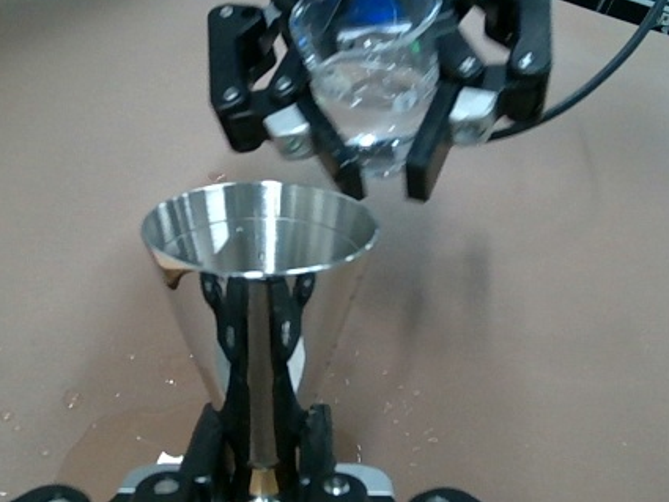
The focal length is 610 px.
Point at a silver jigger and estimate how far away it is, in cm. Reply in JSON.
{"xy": [258, 258], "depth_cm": 14.4}
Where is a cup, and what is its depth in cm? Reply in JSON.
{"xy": [359, 29], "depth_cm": 23.5}
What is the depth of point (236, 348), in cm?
11.2
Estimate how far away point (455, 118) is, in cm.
22.6
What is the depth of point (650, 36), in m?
0.98
